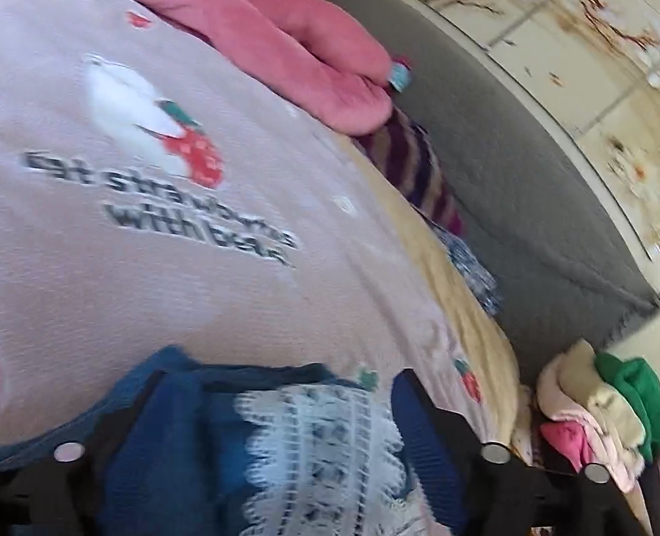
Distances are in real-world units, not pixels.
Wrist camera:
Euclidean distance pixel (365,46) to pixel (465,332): 32.7 inches.
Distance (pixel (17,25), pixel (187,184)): 9.8 inches.
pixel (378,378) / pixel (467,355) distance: 14.1 inches.
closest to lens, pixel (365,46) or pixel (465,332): Pixel (465,332).
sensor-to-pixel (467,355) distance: 25.4 inches.
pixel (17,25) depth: 8.3 inches.
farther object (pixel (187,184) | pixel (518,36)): Pixel (518,36).
